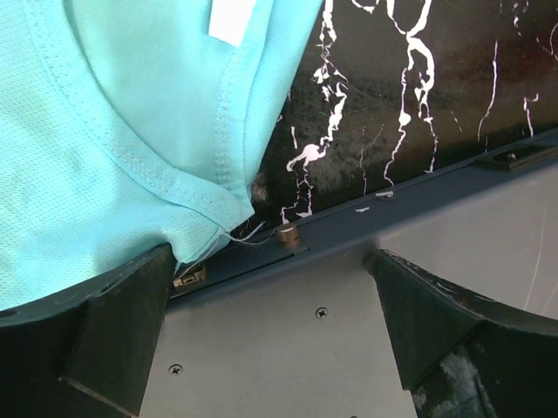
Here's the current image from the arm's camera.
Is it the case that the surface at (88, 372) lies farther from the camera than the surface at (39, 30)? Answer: No
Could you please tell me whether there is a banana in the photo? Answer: No, there is no banana in the photo.
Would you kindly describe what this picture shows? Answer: A light blue piece of fabric lies by a dark surface with white streaks, next to a dark strip and a grey panel with screws, with two dark gripper fingers at the bottom edge.
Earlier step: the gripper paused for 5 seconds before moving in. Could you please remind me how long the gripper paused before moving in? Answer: The gripper paused for 5 seconds.
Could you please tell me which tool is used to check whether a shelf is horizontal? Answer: A spirit level
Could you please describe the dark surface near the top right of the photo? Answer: It is a dark, shiny brown or black surface with irregular white streaks.
